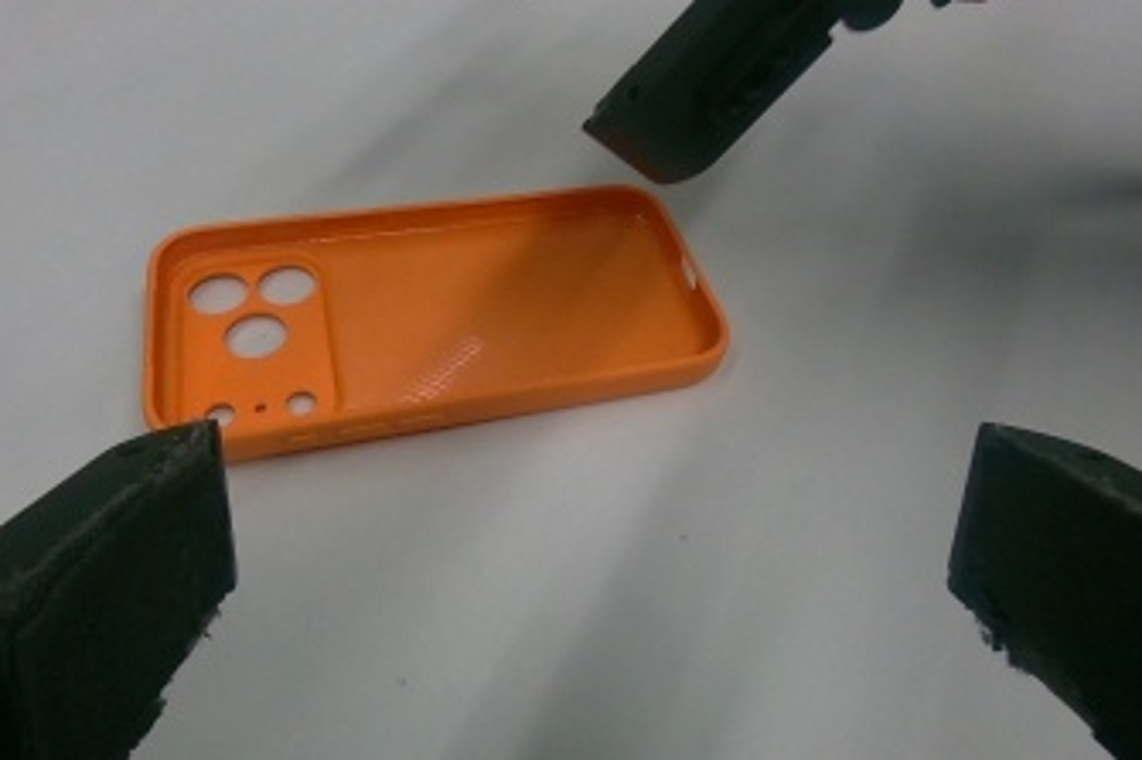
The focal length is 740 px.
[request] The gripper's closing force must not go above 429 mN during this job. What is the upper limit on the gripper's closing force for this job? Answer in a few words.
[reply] 429 mN
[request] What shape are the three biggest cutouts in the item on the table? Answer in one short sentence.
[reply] The three biggest cutouts are round.
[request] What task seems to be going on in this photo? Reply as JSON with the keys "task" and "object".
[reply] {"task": "handling an item on a table with grippers", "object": "phone case"}
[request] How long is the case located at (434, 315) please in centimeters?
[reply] 16.0 centimeters.
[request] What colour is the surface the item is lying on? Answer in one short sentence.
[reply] The surface is a pale whitish grey.
